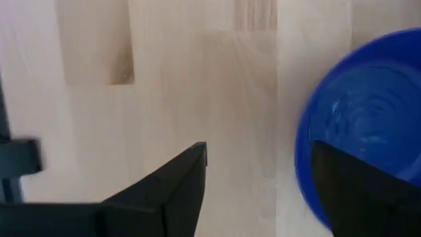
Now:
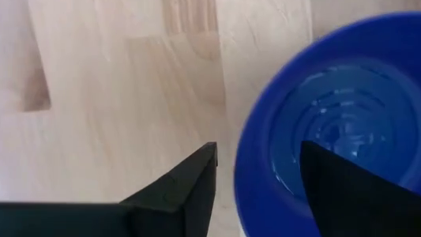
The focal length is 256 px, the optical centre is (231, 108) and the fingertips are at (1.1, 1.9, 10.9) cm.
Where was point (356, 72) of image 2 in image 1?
[384, 71]
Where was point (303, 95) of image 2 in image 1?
[341, 93]
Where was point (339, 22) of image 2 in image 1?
[373, 32]
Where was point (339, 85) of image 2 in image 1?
[369, 85]
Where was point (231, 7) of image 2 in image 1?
[288, 13]
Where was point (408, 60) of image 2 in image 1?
out of view
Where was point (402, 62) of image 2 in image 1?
[420, 64]
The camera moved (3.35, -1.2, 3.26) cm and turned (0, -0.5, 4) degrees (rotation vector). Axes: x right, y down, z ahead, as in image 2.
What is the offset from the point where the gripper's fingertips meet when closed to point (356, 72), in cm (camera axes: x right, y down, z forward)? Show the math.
Match in image 1: (384, 71)
Lens distortion: small
With the camera's turn undone = (384, 71) rotated by (0, 0.5, -4) degrees = (384, 60)
Disparity in x = 384 - 356 = 28 px
Pixels from centre = 384 - 231 = 153 px
Depth = (focal length * move right - pixels from centre * move ahead) / disparity = (256 * 3.35 - 153 * 3.26) / 28 = (857.6 - 498.78) / 28 = 358.82 / 28 = 12.8 cm
Right of the camera = (x - centre x) * depth / focal length = (356 - 231) * 12.8 / 256 = 6.2 cm
Down from the camera = (y - centre y) * depth / focal length = (72 - 108) * 12.8 / 256 = -1.8 cm
Offset = (right, down, depth) - fingertips = (6.2, -1.8, 12.8) - (1.1, 1.9, 10.9) = (5.1, -3.7, 1.9) cm
Between the fingers? no
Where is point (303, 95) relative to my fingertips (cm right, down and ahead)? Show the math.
Match in image 1: (341, 93)
Lens distortion: small
With the camera's turn undone = (341, 93) rotated by (0, 0.5, -4) degrees = (342, 85)
Disparity in x = 342 - 303 = 39 px
Pixels from centre = 342 - 231 = 111 px
Depth = (focal length * move right - pixels from centre * move ahead) / disparity = (256 * 3.35 - 111 * 3.26) / 39 = (857.6 - 361.86) / 39 = 495.74 / 39 = 12.7 cm
Right of the camera = (x - centre x) * depth / focal length = (303 - 231) * 12.7 / 256 = 3.6 cm
Down from the camera = (y - centre y) * depth / focal length = (95 - 108) * 12.7 / 256 = -0.6 cm
Offset = (right, down, depth) - fingertips = (3.6, -0.6, 12.7) - (1.1, 1.9, 10.9) = (2.5, -2.5, 1.8) cm
Between the fingers? no
